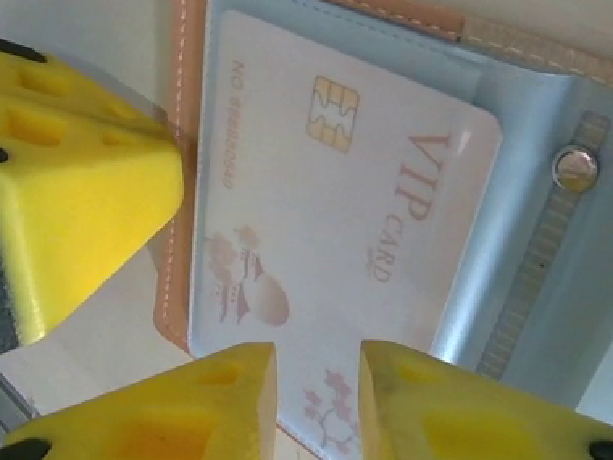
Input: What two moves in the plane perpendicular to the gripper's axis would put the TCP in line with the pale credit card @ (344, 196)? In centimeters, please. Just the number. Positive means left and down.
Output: [-0.4, -1.5]
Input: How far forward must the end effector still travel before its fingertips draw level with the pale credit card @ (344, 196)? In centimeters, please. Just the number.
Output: 2.6
